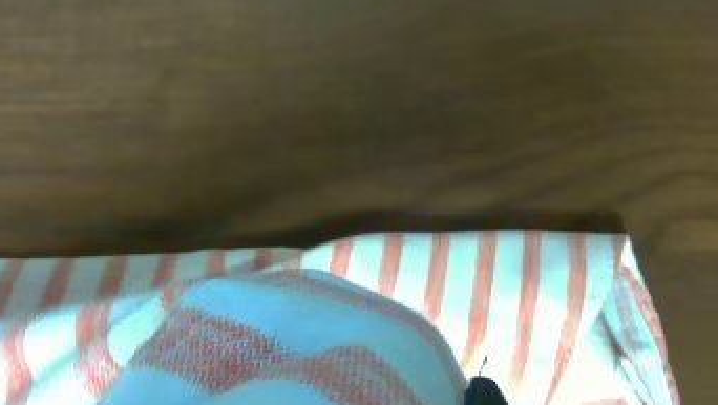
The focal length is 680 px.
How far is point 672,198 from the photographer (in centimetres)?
34.8

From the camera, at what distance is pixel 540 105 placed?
1.174 feet

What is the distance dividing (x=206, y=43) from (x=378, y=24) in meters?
0.090

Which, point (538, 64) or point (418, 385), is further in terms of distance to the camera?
point (538, 64)

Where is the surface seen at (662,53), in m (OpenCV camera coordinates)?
(0.173, -0.085, 0.368)

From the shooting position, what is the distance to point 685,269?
1.112ft

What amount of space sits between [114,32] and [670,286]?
31.4 cm

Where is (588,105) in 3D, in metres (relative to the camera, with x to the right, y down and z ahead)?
(0.126, -0.053, 0.359)

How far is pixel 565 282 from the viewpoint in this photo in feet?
1.009

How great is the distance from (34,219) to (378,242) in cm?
16.3

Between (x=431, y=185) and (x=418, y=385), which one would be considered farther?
(x=431, y=185)

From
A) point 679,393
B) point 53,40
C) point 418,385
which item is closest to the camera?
point 418,385

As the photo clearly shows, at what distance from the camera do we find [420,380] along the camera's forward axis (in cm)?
8.8

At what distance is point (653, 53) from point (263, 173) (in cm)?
22.6

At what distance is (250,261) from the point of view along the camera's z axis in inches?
12.85

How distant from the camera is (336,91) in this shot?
1.171 feet

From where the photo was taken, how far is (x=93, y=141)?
0.348 m

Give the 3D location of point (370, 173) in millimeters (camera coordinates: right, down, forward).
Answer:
(7, -15, 347)

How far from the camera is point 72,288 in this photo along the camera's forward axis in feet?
1.065

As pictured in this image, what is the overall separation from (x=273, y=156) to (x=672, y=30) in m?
0.236

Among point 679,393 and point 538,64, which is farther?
point 538,64

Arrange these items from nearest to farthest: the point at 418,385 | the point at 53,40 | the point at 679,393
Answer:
the point at 418,385, the point at 679,393, the point at 53,40

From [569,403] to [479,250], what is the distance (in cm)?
8.6
